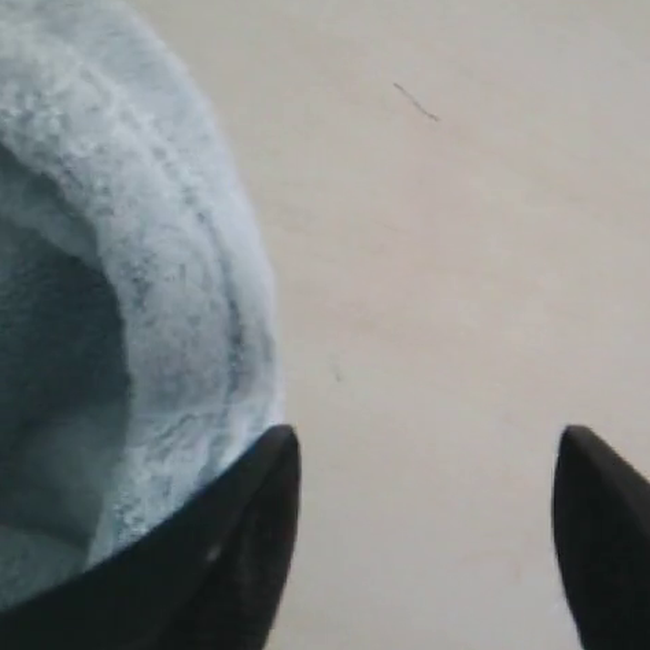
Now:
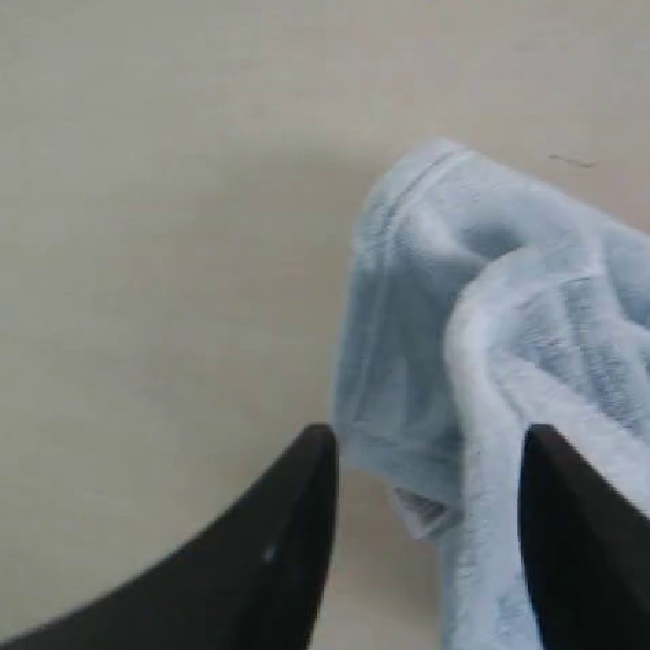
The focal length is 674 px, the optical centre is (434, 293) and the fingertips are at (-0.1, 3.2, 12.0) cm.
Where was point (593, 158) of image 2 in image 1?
[440, 112]
